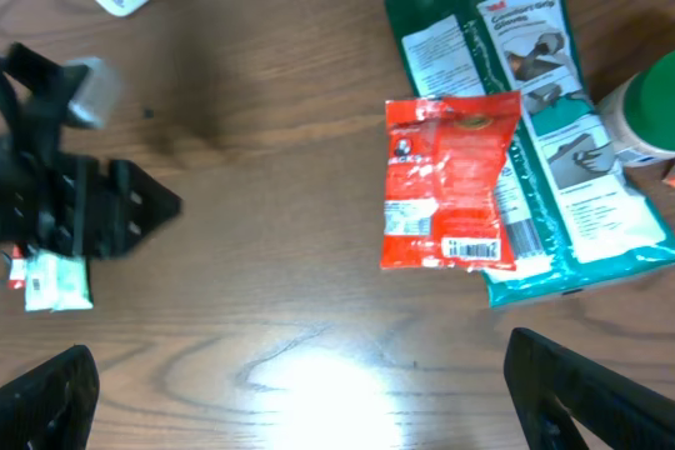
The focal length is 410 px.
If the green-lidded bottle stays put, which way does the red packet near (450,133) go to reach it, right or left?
Right
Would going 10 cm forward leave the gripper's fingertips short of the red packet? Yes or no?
Yes
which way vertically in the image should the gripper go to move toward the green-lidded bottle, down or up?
Up
